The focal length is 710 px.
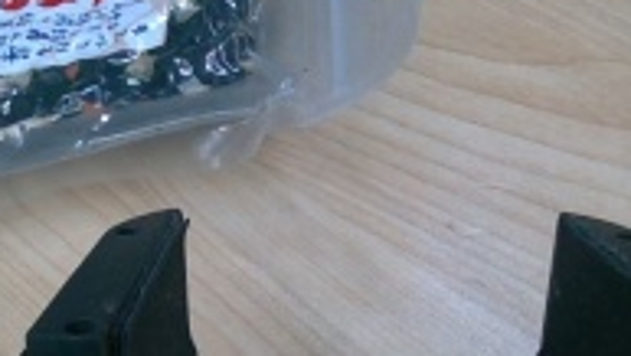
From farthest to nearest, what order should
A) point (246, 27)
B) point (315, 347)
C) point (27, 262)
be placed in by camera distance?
point (246, 27), point (27, 262), point (315, 347)

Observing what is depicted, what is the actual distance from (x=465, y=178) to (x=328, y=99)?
45mm

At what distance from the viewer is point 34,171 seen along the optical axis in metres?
0.20

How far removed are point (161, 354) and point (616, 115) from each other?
0.14m

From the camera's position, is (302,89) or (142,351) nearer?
(142,351)

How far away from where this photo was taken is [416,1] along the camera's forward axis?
0.22 meters

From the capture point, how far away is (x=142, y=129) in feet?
0.62

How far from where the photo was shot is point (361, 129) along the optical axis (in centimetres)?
19.2

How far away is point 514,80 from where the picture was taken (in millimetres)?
197

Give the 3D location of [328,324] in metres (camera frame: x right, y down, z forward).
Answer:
(0.003, 0.033, 0.158)

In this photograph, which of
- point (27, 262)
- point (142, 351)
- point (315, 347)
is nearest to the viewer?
point (142, 351)

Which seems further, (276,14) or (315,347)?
(276,14)

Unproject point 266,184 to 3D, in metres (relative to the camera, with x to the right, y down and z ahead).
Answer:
(-0.013, 0.002, 0.184)

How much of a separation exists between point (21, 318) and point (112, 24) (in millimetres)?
83

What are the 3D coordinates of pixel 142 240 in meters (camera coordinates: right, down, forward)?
(-0.023, 0.008, 0.095)

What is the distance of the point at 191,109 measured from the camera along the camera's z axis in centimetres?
18.8

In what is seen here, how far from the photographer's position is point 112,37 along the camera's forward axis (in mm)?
196

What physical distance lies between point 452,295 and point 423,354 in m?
0.02

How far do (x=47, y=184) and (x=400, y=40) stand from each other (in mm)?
107

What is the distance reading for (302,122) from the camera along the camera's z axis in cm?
19.5

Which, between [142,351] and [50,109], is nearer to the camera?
[142,351]

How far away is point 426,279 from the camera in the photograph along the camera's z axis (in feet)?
0.54

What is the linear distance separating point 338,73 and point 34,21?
0.285ft
